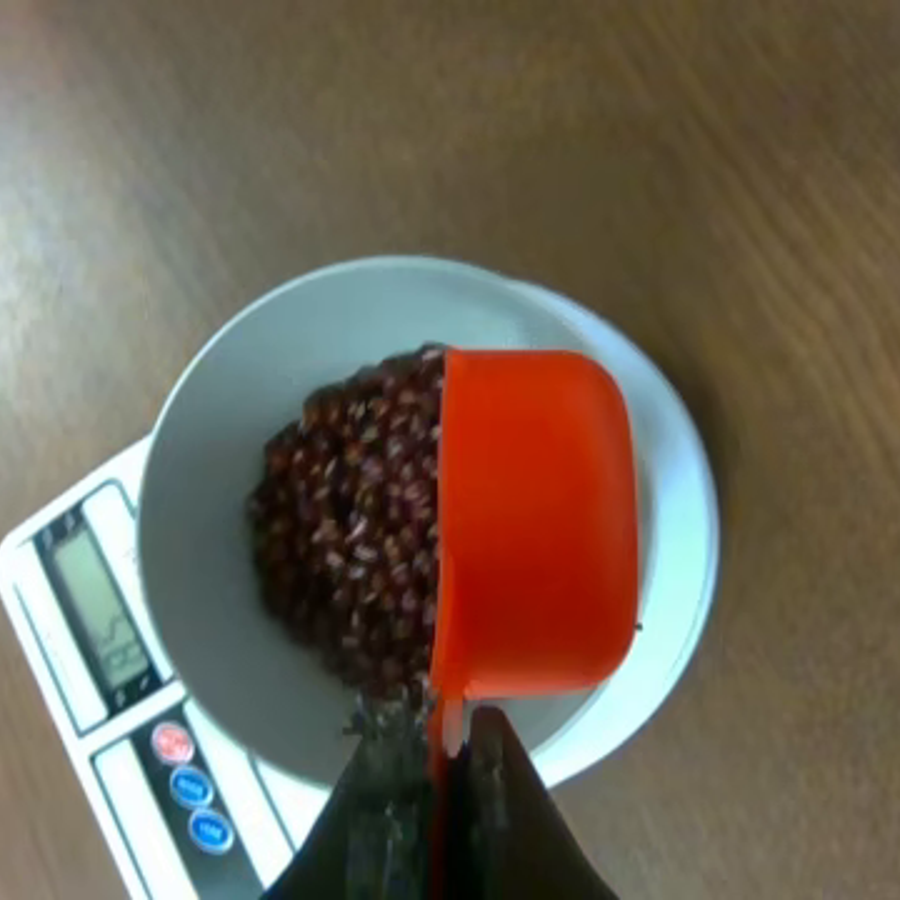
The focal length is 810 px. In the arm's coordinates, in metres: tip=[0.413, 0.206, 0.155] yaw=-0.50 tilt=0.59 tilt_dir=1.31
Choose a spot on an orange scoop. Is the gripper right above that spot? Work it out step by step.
Orange scoop: pixel (526, 628)
Spot straight below the gripper: (539, 632)
Gap right in the picture ≈ 0.008 m
Gap up in the picture ≈ 0.012 m
Picture right, in the arm's axes = (cos(yaw), sin(yaw)) = (cos(-0.50), sin(-0.50)) = (0.878, -0.479)
Picture up, in the arm's axes = (-sin(yaw), cos(yaw)) = (0.479, 0.878)
Move = gap right * picture right + gap up * picture up = 0.008 * (0.878, -0.479) + 0.012 * (0.479, 0.878) = (0.013, 0.007) m
Goal = tip + move = (0.413, 0.206) + (0.013, 0.007) = (0.426, 0.213) m
Length of the move = sqrt(0.013^2 + 0.007^2) = 0.015 m
Lined up (within 0.02 m)? 0.015 < 0.02, so yes
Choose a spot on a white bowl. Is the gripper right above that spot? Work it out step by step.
White bowl: pixel (358, 311)
Spot straight below the gripper: (539, 632)
Gap right in the picture ≈ -0.040 m
Gap up in the picture ≈ 0.084 m
Picture right, in the arm's axes = (cos(yaw), sin(yaw)) = (cos(-0.50), sin(-0.50)) = (0.878, -0.479)
Picture up, in the arm's axes = (-sin(yaw), cos(yaw)) = (0.479, 0.878)
Move = gap right * picture right + gap up * picture up = -0.040 * (0.878, -0.479) + 0.084 * (0.479, 0.878) = (0.005, 0.093) m
Goal = tip + move = (0.413, 0.206) + (0.005, 0.093) = (0.418, 0.299) m
Length of the move = sqrt(0.005^2 + 0.093^2) = 0.093 m
Lined up (within 0.02 m)? 0.093 >= 0.02, so no
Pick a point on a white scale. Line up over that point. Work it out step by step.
White scale: pixel (203, 813)
Spot straight below the gripper: (539, 632)
Gap right in the picture ≈ -0.103 m
Gap up in the picture ≈ -0.056 m
Picture right, in the arm's axes = (cos(yaw), sin(yaw)) = (cos(-0.50), sin(-0.50)) = (0.878, -0.479)
Picture up, in the arm's axes = (-sin(yaw), cos(yaw)) = (0.479, 0.878)
Move = gap right * picture right + gap up * picture up = -0.103 * (0.878, -0.479) + (-0.056) * (0.479, 0.878) = (-0.117, 0.000) m
Goal = tip + move = (0.413, 0.206) + (-0.117, 0.000) = (0.296, 0.206) m
Length of the move = sqrt((-0.117)^2 + 0.000^2) = 0.117 m
Lined up before the move (within 0.02 m)? 0.117 >= 0.02, so no
